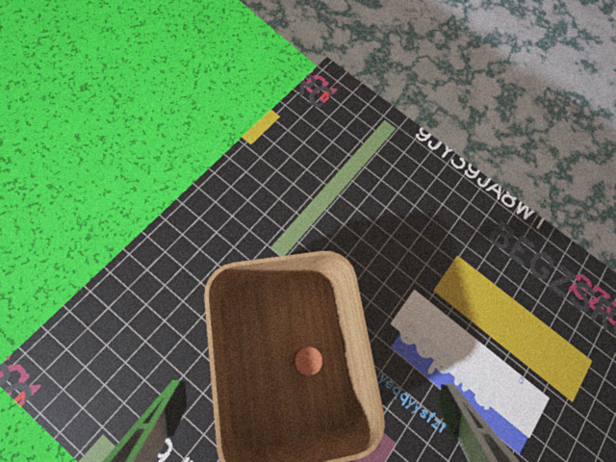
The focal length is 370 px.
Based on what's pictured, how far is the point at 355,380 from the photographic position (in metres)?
0.30

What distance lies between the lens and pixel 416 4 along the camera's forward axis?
1382 millimetres

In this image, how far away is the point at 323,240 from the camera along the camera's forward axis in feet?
1.21

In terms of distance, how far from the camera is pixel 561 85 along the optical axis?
1349 mm

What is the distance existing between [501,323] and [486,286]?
0.04m

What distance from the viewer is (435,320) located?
1.171ft

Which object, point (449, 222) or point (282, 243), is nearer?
point (282, 243)

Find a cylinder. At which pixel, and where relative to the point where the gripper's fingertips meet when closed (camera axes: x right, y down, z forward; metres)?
[307,360], offset (-0.002, 0.033, 0.138)

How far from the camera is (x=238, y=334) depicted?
0.33 m

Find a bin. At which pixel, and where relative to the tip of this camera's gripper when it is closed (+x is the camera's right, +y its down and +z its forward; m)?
(266, 373), offset (-0.038, 0.053, 0.162)

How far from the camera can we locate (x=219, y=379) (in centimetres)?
26.5

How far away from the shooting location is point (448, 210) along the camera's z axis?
0.40 metres

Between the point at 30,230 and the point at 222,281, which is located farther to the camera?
the point at 30,230

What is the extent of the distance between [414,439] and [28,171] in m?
0.43

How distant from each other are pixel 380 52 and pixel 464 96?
326 mm

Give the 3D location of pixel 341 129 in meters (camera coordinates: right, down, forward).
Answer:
(0.036, -0.111, 0.409)

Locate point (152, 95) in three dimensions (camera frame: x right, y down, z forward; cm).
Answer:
(-16.4, -14.3, 39.3)

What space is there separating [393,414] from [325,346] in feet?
0.27

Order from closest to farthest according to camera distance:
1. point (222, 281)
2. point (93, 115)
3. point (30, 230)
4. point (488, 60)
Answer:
1. point (222, 281)
2. point (30, 230)
3. point (93, 115)
4. point (488, 60)
